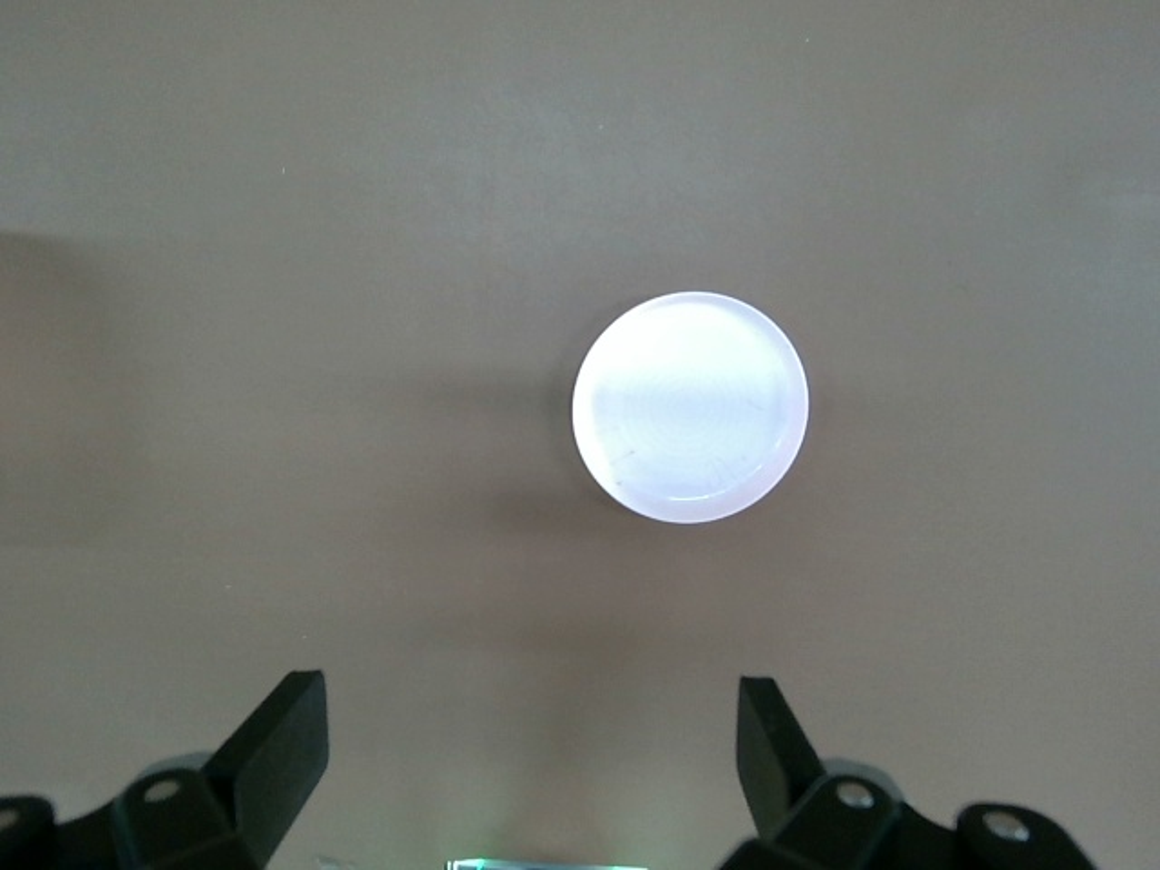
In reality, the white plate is 18.5 cm wide.
